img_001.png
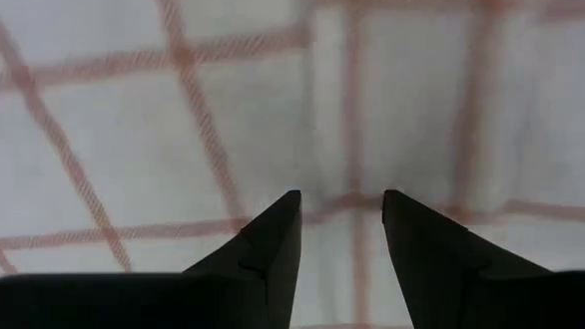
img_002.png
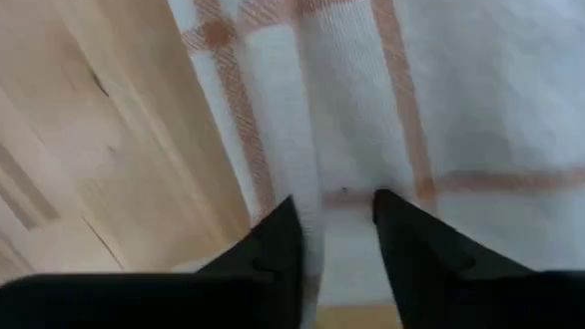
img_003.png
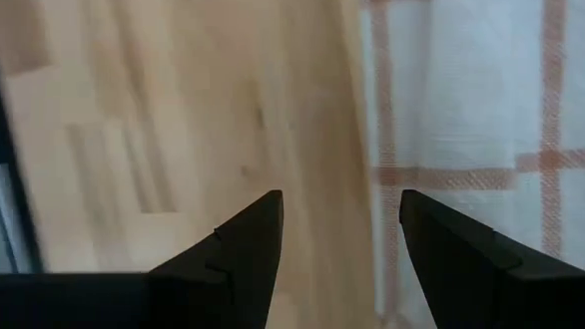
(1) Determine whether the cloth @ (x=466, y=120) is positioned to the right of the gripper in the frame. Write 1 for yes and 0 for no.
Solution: 1
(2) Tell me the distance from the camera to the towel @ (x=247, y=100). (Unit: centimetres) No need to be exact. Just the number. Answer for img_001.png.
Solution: 10
